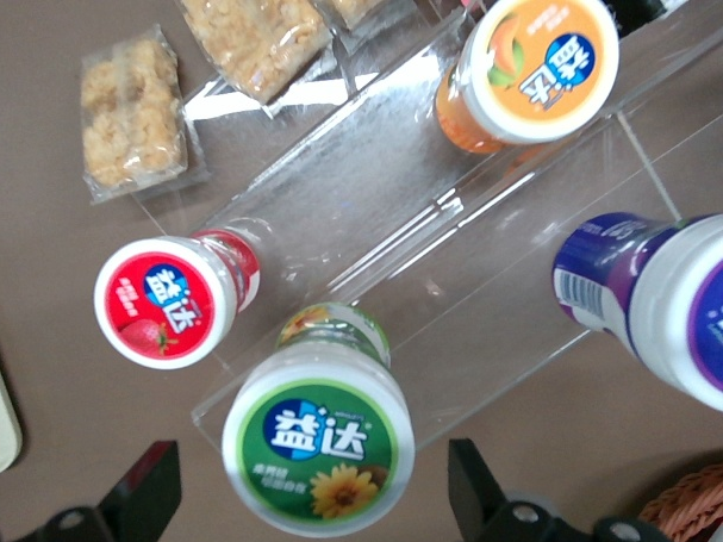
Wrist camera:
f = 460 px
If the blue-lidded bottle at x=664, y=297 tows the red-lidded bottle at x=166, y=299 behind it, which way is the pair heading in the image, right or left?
right
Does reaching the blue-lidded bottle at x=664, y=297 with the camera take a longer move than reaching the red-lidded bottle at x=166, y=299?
no
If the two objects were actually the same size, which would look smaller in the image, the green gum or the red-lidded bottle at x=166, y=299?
the red-lidded bottle
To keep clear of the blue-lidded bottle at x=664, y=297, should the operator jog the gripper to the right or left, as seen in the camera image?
left
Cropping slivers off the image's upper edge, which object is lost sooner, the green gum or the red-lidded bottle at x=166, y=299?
the red-lidded bottle
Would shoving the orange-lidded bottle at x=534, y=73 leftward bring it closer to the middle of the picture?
yes
